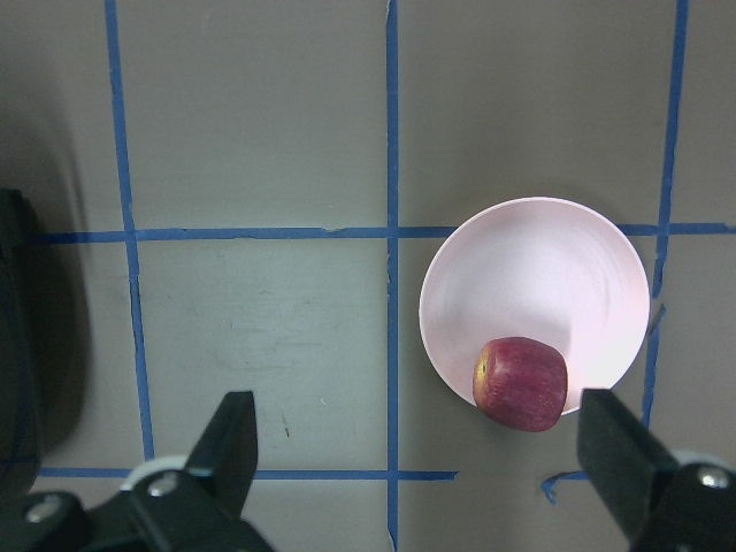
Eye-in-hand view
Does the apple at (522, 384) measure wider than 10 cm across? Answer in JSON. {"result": false}
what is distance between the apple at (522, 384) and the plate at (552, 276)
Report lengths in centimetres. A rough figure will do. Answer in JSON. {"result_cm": 11}
